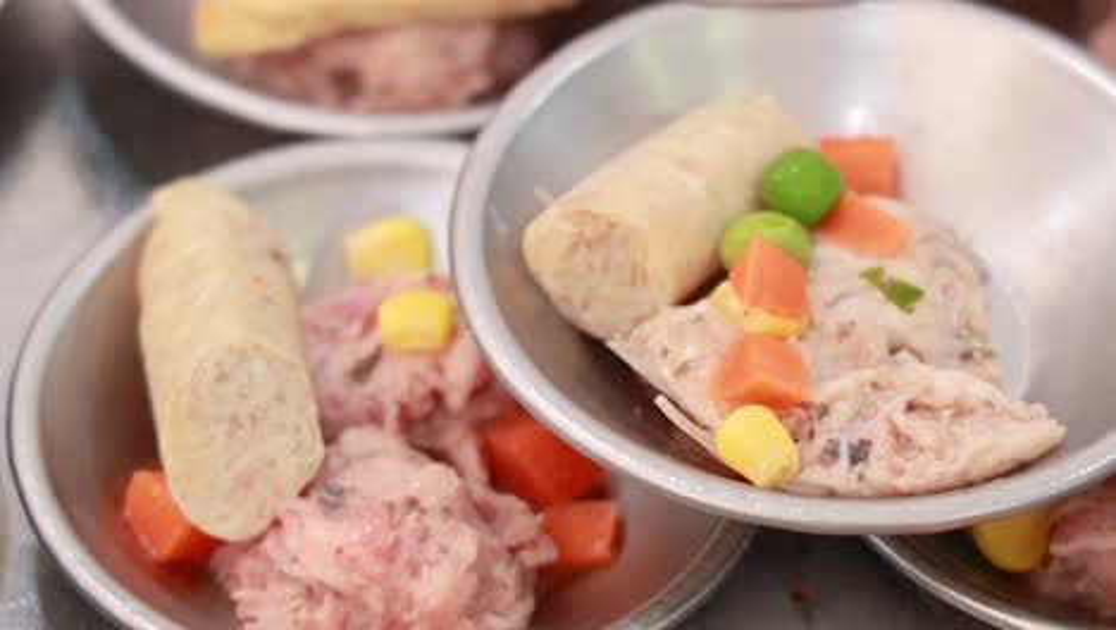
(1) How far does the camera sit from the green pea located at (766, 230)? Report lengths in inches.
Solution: 8.9 inches.
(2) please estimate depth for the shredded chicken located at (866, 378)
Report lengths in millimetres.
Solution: 215 millimetres.
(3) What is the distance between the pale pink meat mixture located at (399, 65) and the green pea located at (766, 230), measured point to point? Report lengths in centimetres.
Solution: 6.5 centimetres.
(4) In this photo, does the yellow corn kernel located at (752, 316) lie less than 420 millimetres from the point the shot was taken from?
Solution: Yes.
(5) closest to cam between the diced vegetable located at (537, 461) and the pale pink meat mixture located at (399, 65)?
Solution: The diced vegetable.
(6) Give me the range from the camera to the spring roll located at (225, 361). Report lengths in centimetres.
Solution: 21.9 centimetres.
